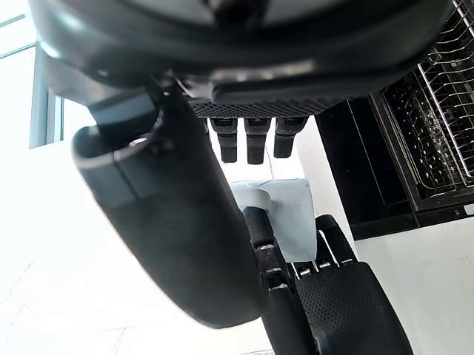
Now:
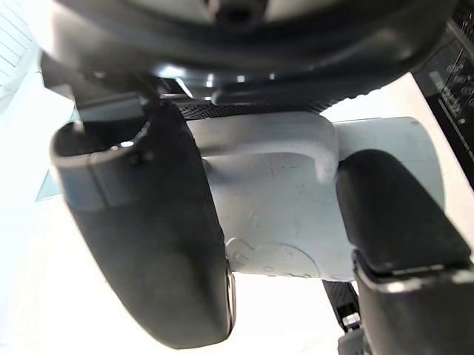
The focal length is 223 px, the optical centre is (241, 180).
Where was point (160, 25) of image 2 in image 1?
on the gripper
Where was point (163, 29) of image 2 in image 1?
on the gripper
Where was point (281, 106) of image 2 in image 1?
on the gripper
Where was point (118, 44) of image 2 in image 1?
on the gripper
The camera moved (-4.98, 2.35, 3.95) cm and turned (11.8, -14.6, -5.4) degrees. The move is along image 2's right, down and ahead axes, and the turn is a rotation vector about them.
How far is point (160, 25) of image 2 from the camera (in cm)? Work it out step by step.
Same point in image 1: it moves with the camera, so can't triangulate
Depth ≈ 4.2 cm
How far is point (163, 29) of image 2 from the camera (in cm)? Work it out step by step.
Same point in image 1: it moves with the camera, so can't triangulate
Depth ≈ 4.3 cm
